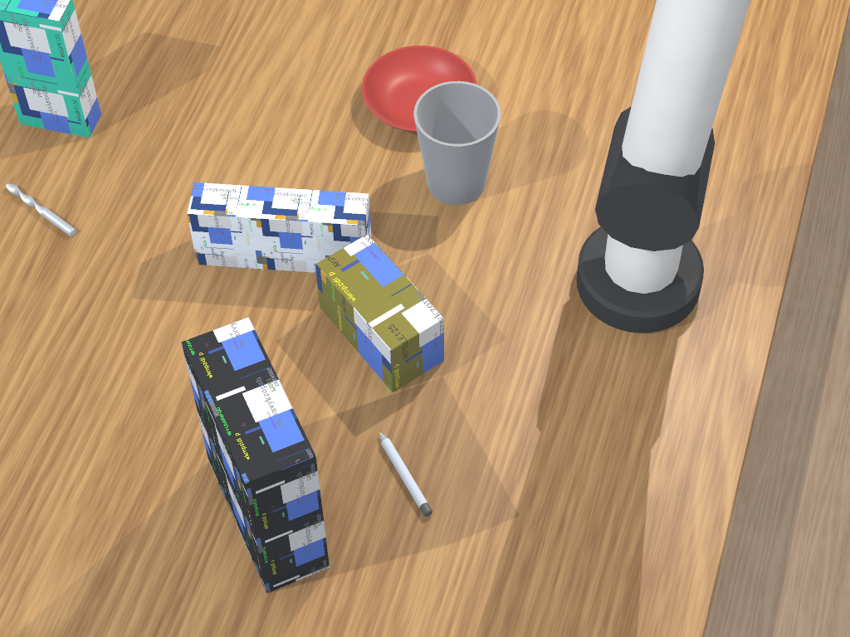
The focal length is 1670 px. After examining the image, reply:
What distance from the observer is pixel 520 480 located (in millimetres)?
1564

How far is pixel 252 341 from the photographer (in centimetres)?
141.1

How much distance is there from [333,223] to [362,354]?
0.431 ft

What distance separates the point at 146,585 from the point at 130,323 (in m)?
0.291

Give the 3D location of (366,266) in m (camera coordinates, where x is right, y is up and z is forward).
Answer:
(-0.057, 0.050, 1.616)

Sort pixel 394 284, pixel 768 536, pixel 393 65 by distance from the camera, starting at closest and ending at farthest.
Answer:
1. pixel 394 284
2. pixel 393 65
3. pixel 768 536

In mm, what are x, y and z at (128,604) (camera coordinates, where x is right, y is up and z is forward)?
(-265, -256, 1496)

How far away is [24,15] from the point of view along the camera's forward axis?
5.480 ft

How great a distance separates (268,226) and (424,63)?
0.320 metres

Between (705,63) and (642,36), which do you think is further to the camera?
(642,36)

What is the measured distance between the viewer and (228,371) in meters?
1.394

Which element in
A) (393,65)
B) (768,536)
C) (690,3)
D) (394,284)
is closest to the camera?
(690,3)

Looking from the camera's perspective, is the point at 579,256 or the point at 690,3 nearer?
the point at 690,3

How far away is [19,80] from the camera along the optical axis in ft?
5.772

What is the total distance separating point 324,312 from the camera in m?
1.674

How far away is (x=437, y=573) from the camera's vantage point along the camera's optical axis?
1510 millimetres

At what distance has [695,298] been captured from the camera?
1651 millimetres

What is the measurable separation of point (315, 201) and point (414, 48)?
0.288 m

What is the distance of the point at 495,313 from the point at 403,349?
140 mm

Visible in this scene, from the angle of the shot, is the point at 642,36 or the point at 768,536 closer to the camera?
the point at 642,36

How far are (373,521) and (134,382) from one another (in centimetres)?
28.1

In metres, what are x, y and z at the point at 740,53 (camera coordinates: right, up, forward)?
(0.354, 0.297, 1.873)

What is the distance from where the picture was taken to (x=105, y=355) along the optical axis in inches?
64.90
